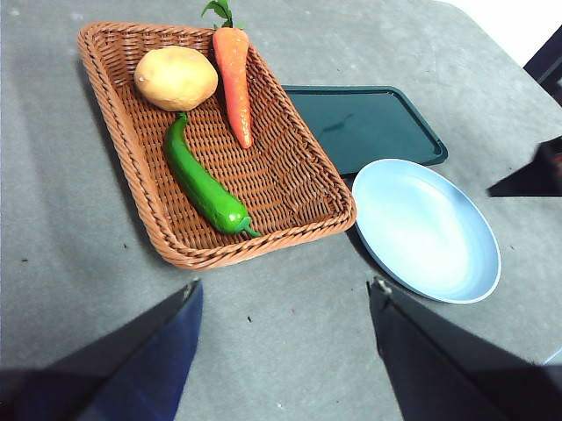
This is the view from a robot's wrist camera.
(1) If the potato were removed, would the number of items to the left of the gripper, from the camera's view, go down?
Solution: yes
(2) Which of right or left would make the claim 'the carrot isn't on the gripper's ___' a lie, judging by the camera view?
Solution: left
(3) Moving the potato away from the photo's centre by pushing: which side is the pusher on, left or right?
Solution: right
